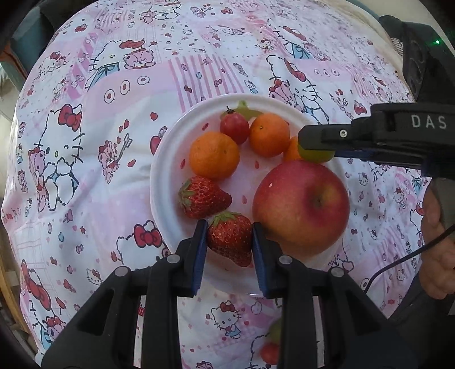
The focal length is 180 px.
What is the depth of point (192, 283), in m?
0.065
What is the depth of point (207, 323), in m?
0.113
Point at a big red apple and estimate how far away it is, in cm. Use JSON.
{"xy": [301, 203], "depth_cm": 10.4}
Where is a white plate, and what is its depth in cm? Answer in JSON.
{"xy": [167, 175], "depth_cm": 14.1}
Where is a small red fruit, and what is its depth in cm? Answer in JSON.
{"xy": [234, 127], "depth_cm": 15.8}
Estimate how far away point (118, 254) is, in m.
0.117
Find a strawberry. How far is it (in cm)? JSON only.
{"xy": [200, 196], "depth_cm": 12.7}
